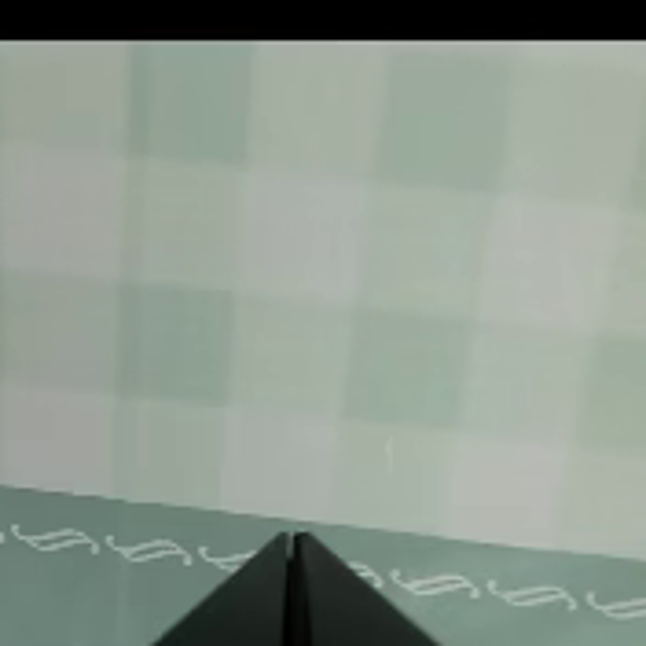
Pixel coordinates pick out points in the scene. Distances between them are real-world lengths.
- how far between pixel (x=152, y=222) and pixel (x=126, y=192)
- 1.3 cm
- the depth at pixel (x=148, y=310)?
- 29.1 cm
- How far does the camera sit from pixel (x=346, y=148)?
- 28.0 cm
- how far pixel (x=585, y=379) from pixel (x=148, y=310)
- 15.3 cm
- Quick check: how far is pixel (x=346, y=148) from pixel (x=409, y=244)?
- 3.7 cm
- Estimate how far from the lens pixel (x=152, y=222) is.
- 28.6 cm
